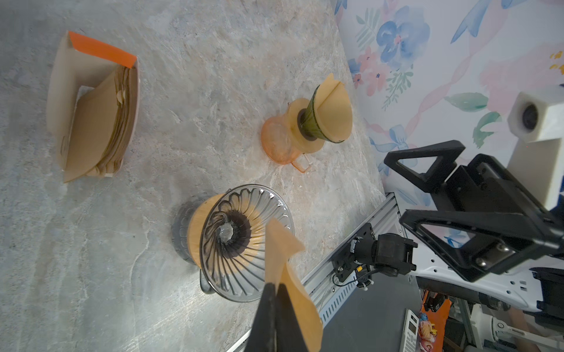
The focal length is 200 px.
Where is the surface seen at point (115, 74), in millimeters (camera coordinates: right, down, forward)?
(-177, -109, 217)

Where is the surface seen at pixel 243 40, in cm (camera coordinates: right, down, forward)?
(-7.5, -29.3, 44.0)

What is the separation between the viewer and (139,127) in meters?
0.307

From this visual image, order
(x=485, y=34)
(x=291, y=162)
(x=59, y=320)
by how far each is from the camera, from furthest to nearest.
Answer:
(x=485, y=34)
(x=291, y=162)
(x=59, y=320)

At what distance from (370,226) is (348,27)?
2.129ft

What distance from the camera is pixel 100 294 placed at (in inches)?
10.22

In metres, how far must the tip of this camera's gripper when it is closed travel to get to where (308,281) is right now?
0.415

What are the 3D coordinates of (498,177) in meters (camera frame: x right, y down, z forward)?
(0.222, -0.002, 0.197)

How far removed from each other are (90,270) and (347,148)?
2.033ft

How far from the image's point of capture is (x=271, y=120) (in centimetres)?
40.6

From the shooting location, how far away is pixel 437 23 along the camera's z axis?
53.0 centimetres

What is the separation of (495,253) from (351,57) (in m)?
0.739

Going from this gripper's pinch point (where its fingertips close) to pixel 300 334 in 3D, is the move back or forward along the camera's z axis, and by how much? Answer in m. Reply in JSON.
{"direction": "back", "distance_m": 0.031}

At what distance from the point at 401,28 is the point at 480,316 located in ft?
4.444

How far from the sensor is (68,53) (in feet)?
0.612

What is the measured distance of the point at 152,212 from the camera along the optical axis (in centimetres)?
30.4

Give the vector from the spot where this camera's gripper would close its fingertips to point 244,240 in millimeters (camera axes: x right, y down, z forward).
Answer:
(-43, 26, 174)

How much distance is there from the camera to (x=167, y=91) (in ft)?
1.104

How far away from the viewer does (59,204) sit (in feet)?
0.812

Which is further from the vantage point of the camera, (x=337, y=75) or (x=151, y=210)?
(x=337, y=75)

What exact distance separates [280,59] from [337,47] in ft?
0.912

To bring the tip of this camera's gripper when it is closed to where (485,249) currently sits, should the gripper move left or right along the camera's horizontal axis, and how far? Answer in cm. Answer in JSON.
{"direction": "right", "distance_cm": 18.2}

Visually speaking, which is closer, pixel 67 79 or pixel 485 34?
pixel 67 79

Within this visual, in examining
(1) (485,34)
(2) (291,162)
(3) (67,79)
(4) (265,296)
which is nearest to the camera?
(4) (265,296)

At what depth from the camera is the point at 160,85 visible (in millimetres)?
332

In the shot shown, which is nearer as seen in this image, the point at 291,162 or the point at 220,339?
the point at 220,339

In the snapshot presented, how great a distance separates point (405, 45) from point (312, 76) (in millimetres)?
306
